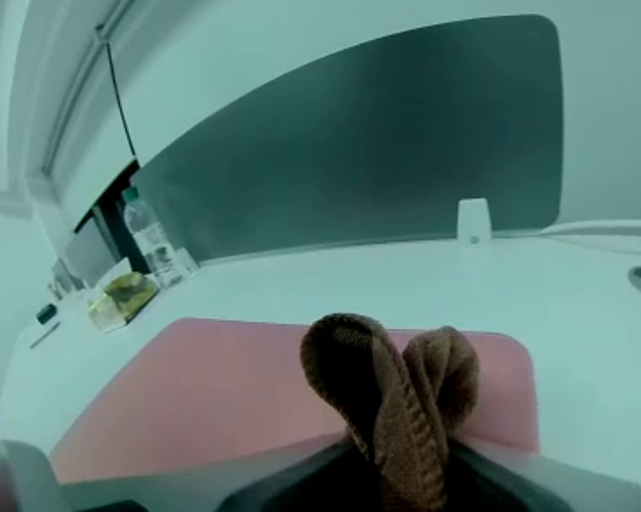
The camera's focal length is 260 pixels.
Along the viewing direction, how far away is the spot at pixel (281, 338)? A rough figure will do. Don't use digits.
Twenty-five centimetres

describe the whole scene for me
a dark gripper is holding a bunched-up brown cloth over a pink mat on a white table. a dark panel stands along the back edge of the table, with a clear plastic bottle and a yellowish packet off to the left. the view is warped by a wide lens and has a greenish tint.

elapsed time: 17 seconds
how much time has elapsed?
17 seconds have elapsed.

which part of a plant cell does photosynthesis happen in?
the chloroplasts

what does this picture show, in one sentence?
it shows a gripper holding a folded brown cloth above a white table with a pink mat on it.

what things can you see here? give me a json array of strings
["brown cloth", "pink mat", "white table", "dark divider panel", "white clamp", "plastic bottle", "yellowish packet", "white cable", "black gripper"]

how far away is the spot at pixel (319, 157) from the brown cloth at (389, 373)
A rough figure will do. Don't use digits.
Thirty-three centimetres

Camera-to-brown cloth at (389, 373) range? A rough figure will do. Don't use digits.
Eight centimetres

